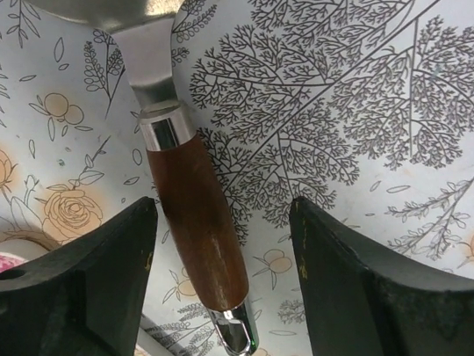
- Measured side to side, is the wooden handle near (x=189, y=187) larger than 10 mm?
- Yes.
